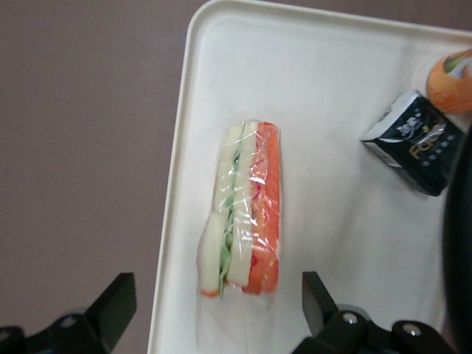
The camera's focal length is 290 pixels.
TCP delta to the tray @ [320, 74]: Right 7.9 cm / up 13.0 cm / forward 10.7 cm
